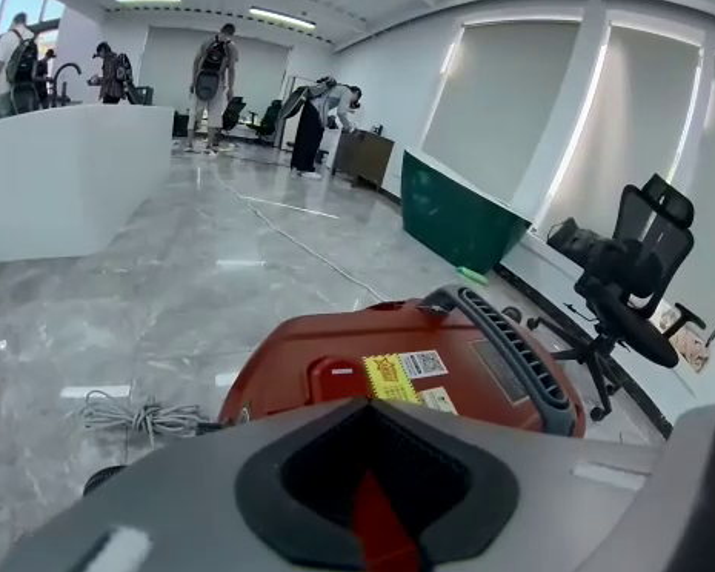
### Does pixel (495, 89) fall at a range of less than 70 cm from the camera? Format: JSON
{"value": false}

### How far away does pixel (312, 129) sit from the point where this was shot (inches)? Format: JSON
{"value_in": 90.9}

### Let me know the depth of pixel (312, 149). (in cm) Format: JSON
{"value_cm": 247.0}

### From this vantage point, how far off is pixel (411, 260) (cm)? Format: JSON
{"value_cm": 143.1}

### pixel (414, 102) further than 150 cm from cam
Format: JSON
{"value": true}

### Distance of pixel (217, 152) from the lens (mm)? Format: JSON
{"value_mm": 2829}

